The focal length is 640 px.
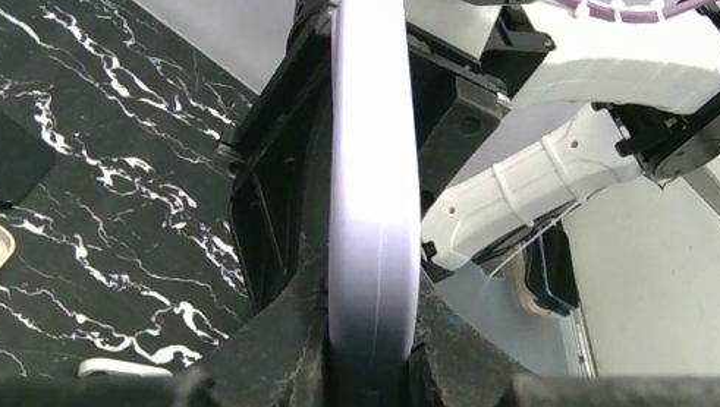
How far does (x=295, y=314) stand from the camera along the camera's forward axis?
100 millimetres

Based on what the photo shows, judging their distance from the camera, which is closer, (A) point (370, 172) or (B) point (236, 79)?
(A) point (370, 172)

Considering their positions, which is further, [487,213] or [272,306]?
[487,213]

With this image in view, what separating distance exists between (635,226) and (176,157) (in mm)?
2401

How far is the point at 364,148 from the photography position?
0.090 m

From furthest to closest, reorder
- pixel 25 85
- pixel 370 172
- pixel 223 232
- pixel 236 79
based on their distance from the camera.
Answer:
pixel 236 79 > pixel 223 232 > pixel 25 85 > pixel 370 172

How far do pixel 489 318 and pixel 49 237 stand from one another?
0.574m

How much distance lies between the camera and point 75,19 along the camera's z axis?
0.634 m

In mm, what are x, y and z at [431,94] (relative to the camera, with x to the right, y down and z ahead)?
(25, -38, 222)

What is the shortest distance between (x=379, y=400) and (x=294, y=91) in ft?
0.514

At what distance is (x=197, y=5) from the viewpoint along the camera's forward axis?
0.750 metres

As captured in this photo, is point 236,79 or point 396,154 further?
point 236,79

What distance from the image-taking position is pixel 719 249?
7.706 ft

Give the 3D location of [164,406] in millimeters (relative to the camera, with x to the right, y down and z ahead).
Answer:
(-10, 11, 34)

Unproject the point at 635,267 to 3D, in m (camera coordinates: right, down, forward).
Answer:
(1.111, 0.256, 2.525)

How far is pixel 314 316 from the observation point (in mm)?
98

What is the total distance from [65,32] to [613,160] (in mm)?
519

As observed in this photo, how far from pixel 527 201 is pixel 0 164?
0.424 meters

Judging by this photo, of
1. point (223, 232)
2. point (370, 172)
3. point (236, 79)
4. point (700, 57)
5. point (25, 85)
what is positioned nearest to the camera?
point (370, 172)

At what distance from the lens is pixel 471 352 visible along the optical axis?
0.085 metres

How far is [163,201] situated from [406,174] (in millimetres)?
534

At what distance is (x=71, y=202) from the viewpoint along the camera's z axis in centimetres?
51.9

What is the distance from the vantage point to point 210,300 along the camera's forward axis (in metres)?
0.566
